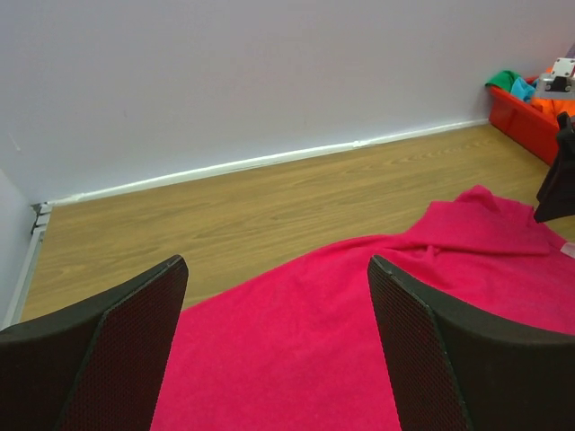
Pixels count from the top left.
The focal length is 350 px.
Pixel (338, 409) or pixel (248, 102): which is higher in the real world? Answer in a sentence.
Pixel (248, 102) is higher.
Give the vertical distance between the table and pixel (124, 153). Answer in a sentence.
It's 55 millimeters up.
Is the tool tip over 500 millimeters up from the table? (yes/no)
no
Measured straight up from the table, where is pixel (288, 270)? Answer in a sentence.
Its height is 0 millimeters.
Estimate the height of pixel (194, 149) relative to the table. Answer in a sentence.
It's 41 millimeters up.
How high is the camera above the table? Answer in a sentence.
It's 392 millimeters up.
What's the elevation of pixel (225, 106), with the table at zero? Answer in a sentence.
Its height is 111 millimeters.
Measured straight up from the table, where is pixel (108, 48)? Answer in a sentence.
Its height is 225 millimeters.
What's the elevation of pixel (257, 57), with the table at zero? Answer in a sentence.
Its height is 185 millimeters.
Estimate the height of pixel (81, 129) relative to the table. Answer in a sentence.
It's 112 millimeters up.
